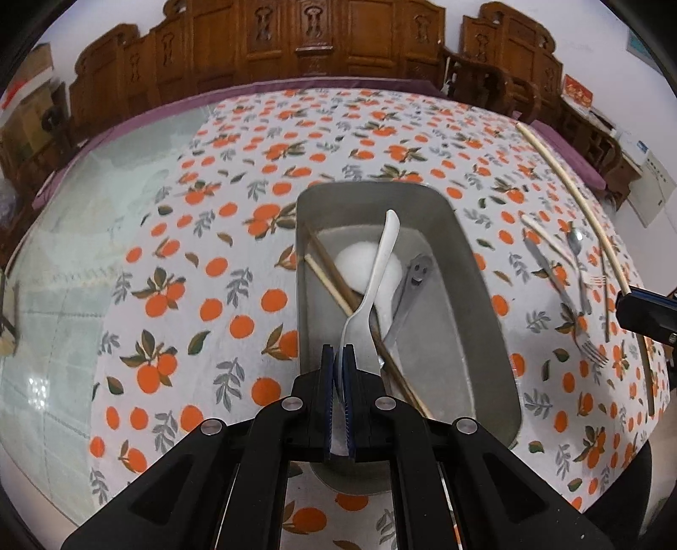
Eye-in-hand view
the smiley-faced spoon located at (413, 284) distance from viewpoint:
0.200 meters
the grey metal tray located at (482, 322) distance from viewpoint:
0.161 meters
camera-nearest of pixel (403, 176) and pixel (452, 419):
pixel (452, 419)
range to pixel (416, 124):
0.377 meters
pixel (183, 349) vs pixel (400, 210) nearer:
pixel (183, 349)
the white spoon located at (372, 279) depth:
0.175 meters
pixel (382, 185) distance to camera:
0.201 meters
